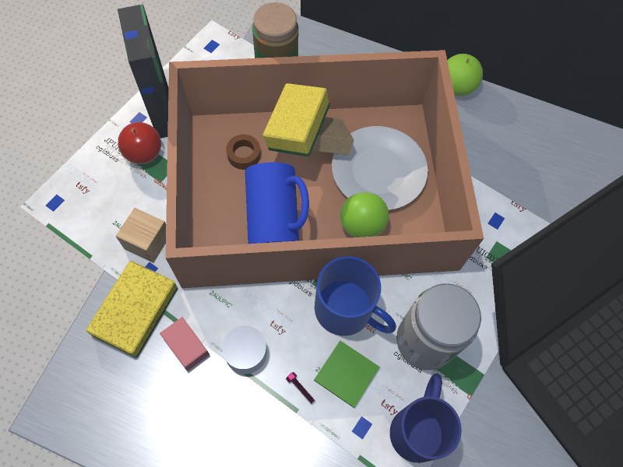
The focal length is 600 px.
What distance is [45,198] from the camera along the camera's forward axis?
900 mm

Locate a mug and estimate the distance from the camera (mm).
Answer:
(274, 203), 807 mm

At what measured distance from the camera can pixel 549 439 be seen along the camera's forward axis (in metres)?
0.787

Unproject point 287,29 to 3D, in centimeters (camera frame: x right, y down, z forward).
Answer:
(-3.3, -28.6, 84.5)

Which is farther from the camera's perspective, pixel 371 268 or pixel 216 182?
pixel 216 182

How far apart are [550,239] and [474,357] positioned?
0.206 meters

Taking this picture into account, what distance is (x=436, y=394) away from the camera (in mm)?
724

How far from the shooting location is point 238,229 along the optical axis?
2.909 ft

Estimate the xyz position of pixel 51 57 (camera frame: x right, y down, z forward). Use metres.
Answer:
(-0.811, -0.547, 1.875)

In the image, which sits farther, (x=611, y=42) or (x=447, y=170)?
(x=611, y=42)

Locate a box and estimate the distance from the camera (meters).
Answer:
(146, 64), 0.790 meters

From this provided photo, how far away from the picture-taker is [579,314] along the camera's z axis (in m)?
0.843

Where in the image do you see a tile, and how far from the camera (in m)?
(346, 373), 0.804 m

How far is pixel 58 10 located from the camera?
76.78 inches

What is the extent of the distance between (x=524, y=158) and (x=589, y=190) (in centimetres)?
11.0

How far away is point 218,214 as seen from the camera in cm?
89.5

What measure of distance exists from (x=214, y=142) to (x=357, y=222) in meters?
0.275

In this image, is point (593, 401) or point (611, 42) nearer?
point (593, 401)

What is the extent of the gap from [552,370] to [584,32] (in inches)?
24.92

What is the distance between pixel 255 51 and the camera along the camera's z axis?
895 mm
